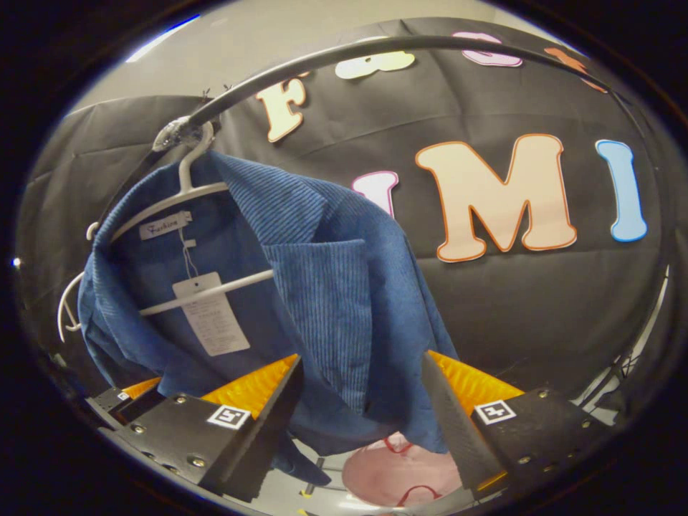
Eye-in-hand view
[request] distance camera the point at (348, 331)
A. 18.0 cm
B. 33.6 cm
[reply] A
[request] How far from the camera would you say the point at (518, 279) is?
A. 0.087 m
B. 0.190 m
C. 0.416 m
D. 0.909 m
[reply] C
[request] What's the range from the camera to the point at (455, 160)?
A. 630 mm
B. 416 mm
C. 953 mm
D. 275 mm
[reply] B
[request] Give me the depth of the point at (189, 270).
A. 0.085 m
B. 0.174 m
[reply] B
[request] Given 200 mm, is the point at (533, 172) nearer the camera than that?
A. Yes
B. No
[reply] B
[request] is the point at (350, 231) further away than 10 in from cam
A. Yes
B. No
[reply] B
